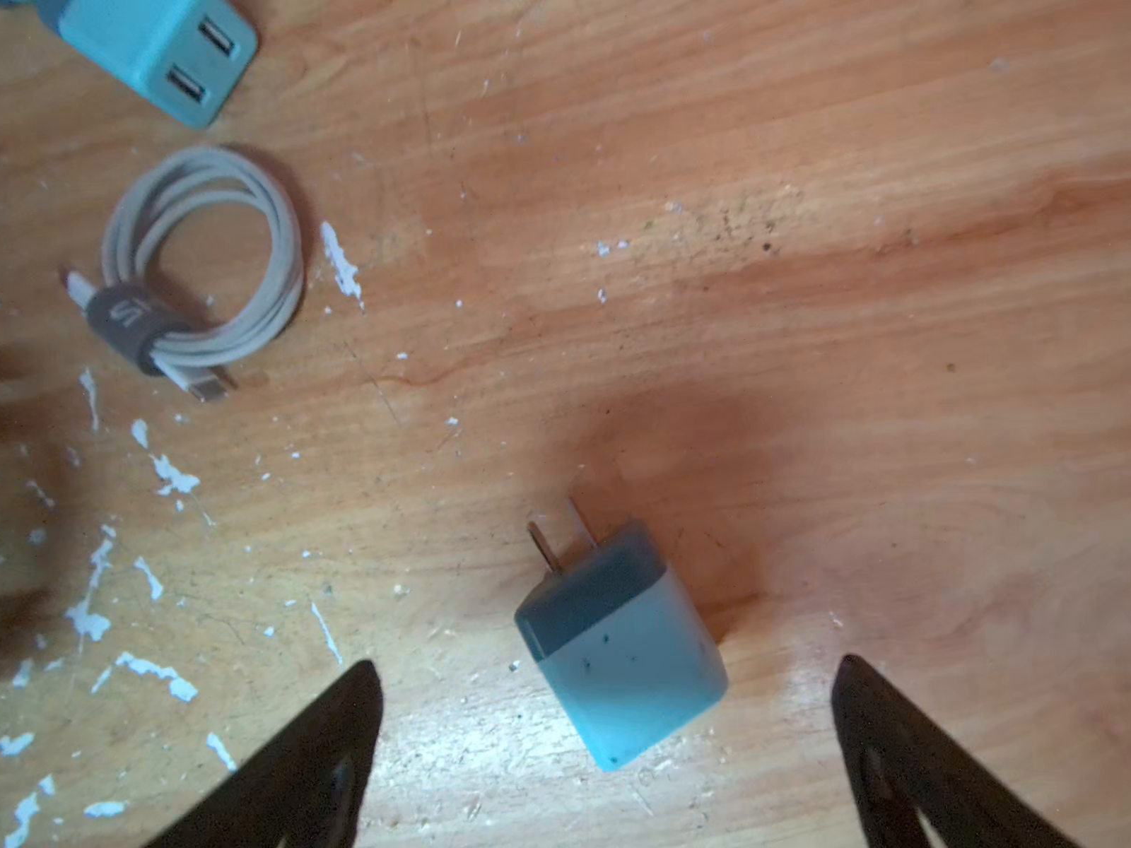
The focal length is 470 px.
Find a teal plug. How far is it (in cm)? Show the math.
Position in the image: (608, 622)
Opposite edges: (539, 667), (680, 583)
Apparent span = √((680 - 539)² + (667 - 583)²) = 164 px
Real span ≈ 4.2 cm
Distance = focal length · real span / apparent span = 470 · 4.2 / 164 = 12.0 cm
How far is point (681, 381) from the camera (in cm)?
15.1
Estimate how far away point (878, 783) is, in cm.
8.3
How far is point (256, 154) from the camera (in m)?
0.17
